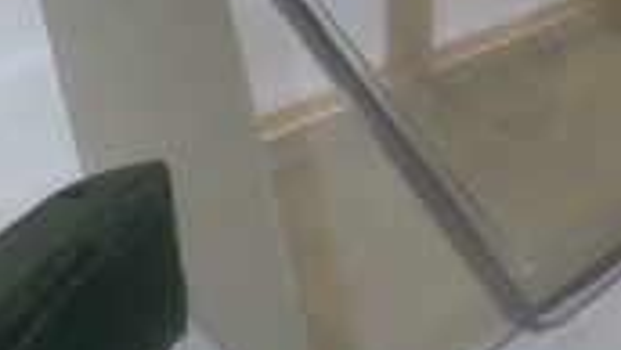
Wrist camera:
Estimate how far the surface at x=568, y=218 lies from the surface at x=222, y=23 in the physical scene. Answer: Somewhere around 0.072 meters.
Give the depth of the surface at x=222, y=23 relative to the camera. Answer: It's about 0.148 meters away.
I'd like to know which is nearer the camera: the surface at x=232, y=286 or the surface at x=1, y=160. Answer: I'd say the surface at x=232, y=286.
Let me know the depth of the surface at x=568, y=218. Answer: 0.131 meters.
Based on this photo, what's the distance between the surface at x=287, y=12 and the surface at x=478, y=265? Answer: ~0.055 meters
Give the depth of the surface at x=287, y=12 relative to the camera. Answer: Looks like 0.139 meters.
